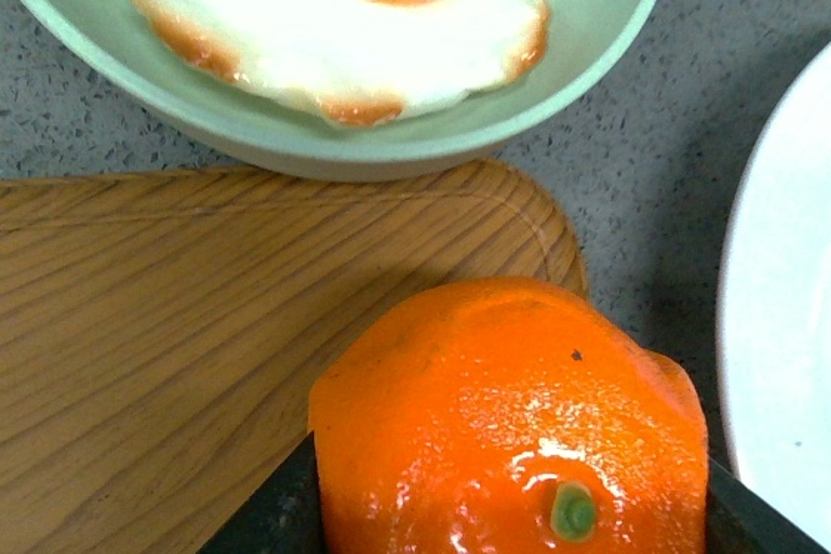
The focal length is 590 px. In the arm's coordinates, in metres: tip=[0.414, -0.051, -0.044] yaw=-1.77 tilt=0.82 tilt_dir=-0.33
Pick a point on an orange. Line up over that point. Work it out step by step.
Orange: at (513, 461)
Spot straight below the gripper: (497, 452)
Offset right in the image ≈ -0.004 m
Offset up in the image ≈ -0.004 m
Image right, in the arm's axes = (cos(yaw), sin(yaw)) = (cos(-1.77), sin(-1.77)) = (-0.198, -0.980)
Image up, in the arm's axes = (-sin(yaw), cos(yaw)) = (0.980, -0.198)
Move = offset right · image right + offset up · image up = -0.004 · (-0.198, -0.980) + (-0.004) · (0.980, -0.198) = (-0.003, 0.005) m
New position = tip + move = (0.414, -0.051) + (-0.003, 0.005) = (0.411, -0.046) m
Length of the move = √((-0.003)² + 0.005²) = 0.006 m
Already lined up (within 0.02 m)? 0.006 < 0.02, so yes
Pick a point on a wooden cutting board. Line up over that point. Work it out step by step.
Wooden cutting board: at (157, 317)
Spot straight below the gripper: (497, 452)
Offset right in the image ≈ -0.068 m
Offset up in the image ≈ 0.029 m
Image right, in the arm's axes = (cos(yaw), sin(yaw)) = (cos(-1.77), sin(-1.77)) = (-0.198, -0.980)
Image up, in the arm's axes = (-sin(yaw), cos(yaw)) = (0.980, -0.198)
Move = offset right · image right + offset up · image up = -0.068 · (-0.198, -0.980) + 0.029 · (0.980, -0.198) = (0.042, 0.061) m
New position = tip + move = (0.414, -0.051) + (0.042, 0.061) = (0.456, 0.010) m
Length of the move = √(0.042² + 0.061²) = 0.074 m
Already lined up (within 0.02 m)? 0.074 ≥ 0.02, so no
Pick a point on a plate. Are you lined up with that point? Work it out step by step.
Plate: at (815, 291)
Spot straight below the gripper: (497, 452)
Offset right in the image ≈ 0.090 m
Offset up in the image ≈ 0.046 m
Image right, in the arm's axes = (cos(yaw), sin(yaw)) = (cos(-1.77), sin(-1.77)) = (-0.198, -0.980)
Image up, in the arm's axes = (-sin(yaw), cos(yaw)) = (0.980, -0.198)
Move = offset right · image right + offset up · image up = 0.090 · (-0.198, -0.980) + 0.046 · (0.980, -0.198) = (0.027, -0.097) m
New position = tip + move = (0.414, -0.051) + (0.027, -0.097) = (0.441, -0.148) m
Length of the move = √(0.027² + (-0.097)²) = 0.101 m
Lined up (within 0.02 m)? 0.101 ≥ 0.02, so no
